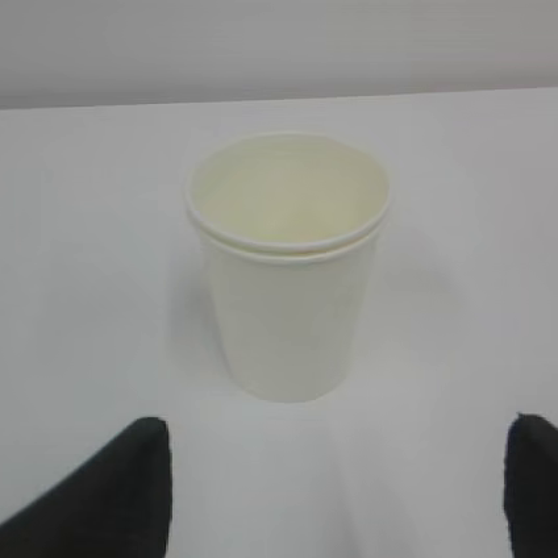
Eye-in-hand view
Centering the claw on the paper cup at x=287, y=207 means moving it 2.0 cm to the left and 1.5 cm up.
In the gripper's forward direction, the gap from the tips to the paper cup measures 16.0 cm.
